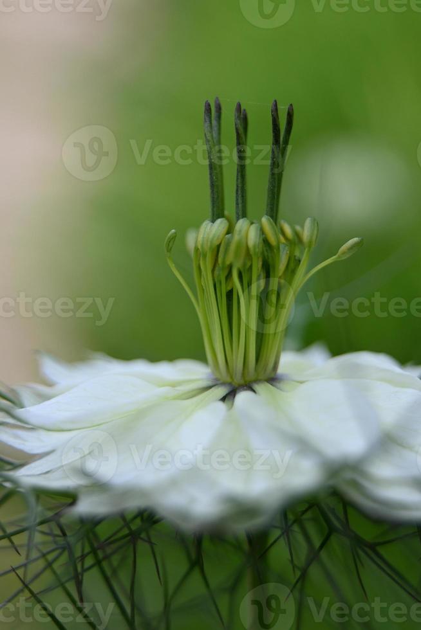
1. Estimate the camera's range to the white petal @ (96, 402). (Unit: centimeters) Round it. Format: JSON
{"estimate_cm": 9}
